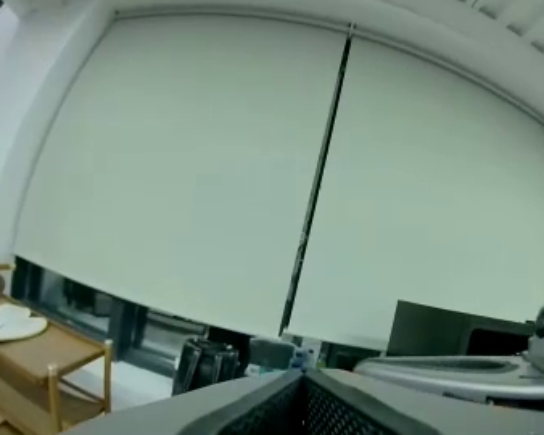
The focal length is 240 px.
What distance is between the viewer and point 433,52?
1219mm

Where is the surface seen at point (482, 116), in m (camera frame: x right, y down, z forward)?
(1.269, -0.673, 1.158)

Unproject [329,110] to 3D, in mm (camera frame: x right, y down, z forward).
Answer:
(277, -546, 1175)

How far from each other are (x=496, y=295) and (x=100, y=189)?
2146 millimetres

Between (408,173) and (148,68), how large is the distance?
154.7 centimetres

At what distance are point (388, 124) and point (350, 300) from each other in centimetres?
90.6

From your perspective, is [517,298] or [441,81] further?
[441,81]

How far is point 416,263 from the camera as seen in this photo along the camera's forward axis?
99.8 centimetres

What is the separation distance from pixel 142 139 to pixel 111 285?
0.73 meters

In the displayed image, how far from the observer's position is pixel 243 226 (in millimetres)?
1070

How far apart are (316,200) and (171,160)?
2.346 feet

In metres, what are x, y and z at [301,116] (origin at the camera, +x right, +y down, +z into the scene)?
(0.139, -0.499, 1.171)

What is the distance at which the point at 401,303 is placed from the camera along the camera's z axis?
2.377 feet

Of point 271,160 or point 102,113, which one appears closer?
point 271,160

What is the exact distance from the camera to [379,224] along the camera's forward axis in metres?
1.04

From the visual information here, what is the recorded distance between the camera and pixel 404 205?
3.472 feet

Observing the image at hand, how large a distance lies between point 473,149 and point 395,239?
77.5cm

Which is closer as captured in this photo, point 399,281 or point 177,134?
point 399,281

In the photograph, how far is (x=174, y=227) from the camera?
1.08m

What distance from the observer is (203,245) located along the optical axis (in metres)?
1.06

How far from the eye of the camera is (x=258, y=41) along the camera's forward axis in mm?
1292
